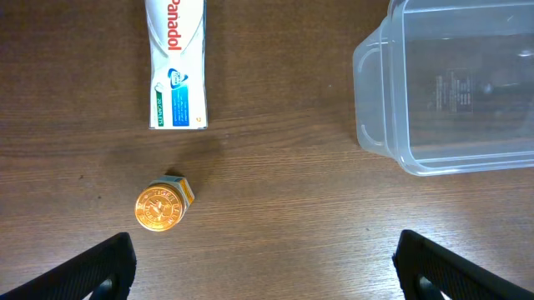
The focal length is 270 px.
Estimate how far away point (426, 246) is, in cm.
7.9
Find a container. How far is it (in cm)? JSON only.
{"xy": [444, 61], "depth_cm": 28.9}
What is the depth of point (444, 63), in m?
0.289
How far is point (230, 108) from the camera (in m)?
0.274
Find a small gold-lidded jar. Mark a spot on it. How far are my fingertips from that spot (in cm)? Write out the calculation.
Where the fingertips would meet: at (265, 246), depth ~ 9.5 cm
Small gold-lidded jar: at (165, 199), depth ~ 22.1 cm
Ahead = object depth - fingertip depth = 22.1 - 9.5 = 12.6 cm
Right of the fingertips ~ -8.3 cm
Down from the fingertips ~ 0.6 cm
Straight-line distance = sqrt(ahead**2 + right**2 + down**2) = sqrt(12.6**2 + (-8.3)**2 + 0.6**2) = 15.1 cm
